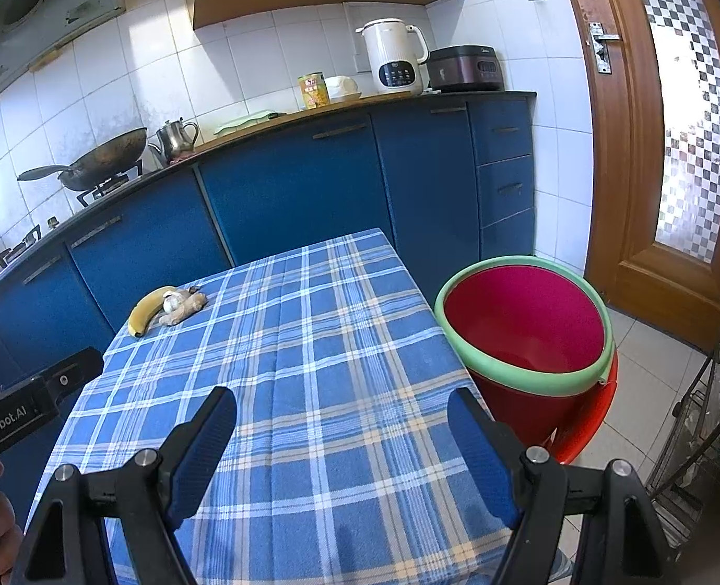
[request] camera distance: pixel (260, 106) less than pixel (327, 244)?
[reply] No
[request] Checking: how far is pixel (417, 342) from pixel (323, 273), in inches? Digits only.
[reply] 8.8
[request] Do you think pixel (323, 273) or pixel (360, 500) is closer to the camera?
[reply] pixel (360, 500)
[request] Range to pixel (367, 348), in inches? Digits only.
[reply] 13.4
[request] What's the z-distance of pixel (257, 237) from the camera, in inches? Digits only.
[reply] 30.3
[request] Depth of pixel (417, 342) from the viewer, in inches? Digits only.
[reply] 13.2
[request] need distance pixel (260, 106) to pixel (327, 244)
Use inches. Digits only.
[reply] 33.4
